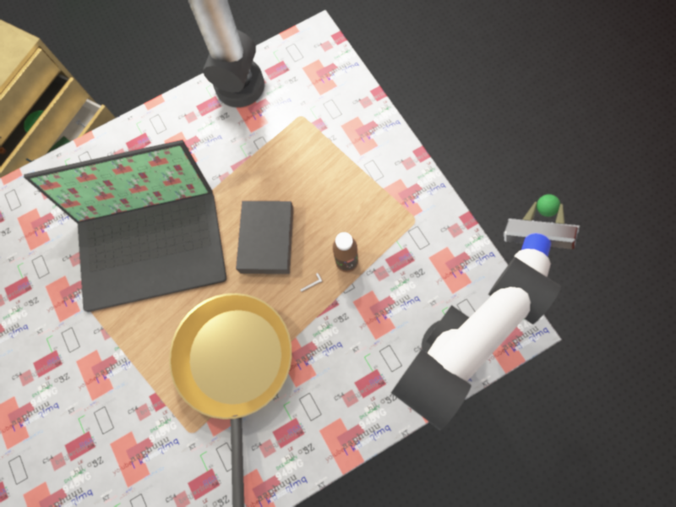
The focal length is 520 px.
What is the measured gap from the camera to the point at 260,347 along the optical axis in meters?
1.046

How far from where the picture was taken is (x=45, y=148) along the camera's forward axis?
1.809m

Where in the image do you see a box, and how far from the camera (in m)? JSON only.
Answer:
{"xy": [265, 237], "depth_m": 1.077}

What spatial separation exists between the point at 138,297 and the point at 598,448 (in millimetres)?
1618

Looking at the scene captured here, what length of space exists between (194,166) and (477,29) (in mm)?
1787

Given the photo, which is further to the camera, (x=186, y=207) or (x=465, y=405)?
(x=465, y=405)

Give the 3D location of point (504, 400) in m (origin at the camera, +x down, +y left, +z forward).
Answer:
(0.531, -0.600, 1.869)

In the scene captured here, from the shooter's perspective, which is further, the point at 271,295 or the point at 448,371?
the point at 271,295

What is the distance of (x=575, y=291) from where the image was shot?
196.8 cm

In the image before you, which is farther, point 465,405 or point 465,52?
point 465,52

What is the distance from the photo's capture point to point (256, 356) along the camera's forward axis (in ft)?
3.418

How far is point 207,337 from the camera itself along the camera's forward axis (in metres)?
1.058

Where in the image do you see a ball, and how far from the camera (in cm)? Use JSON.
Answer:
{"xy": [548, 205], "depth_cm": 99.6}

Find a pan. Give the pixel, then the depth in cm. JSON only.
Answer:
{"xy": [231, 364], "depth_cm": 104.0}

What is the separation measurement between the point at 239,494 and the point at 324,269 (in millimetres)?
451

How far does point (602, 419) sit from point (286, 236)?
56.30 inches

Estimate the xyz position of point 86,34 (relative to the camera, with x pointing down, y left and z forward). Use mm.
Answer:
(-1034, 1185, 2449)

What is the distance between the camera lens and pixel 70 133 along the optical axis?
1.984 metres

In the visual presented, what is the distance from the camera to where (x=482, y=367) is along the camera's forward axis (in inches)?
39.99

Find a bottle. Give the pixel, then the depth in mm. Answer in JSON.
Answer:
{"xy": [346, 253], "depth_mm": 977}

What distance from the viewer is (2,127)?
1672mm
